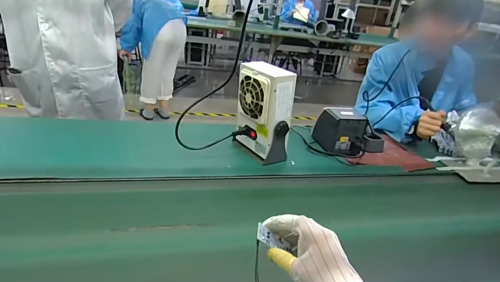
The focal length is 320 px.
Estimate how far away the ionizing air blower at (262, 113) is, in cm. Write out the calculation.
Edge pixels: (275, 66), (263, 165)
Real size ≈ 27.3 cm
Size in pixels = √((275 - 263)² + (165 - 66)²) = 100 px
Depth = focal length · real size / size in pixels = 320 · 27.3 / 100 = 87.4 cm
